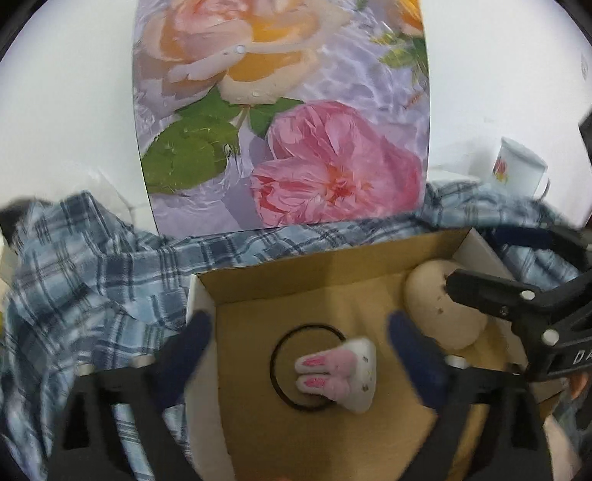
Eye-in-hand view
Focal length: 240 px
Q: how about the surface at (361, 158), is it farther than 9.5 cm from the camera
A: Yes.
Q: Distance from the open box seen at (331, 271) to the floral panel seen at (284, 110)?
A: ~14.1 cm.
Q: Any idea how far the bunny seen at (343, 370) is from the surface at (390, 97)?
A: ~22.9 cm.
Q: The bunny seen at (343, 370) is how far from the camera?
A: ~11.2 cm.
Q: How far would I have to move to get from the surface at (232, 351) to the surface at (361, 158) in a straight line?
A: ~19.8 cm.
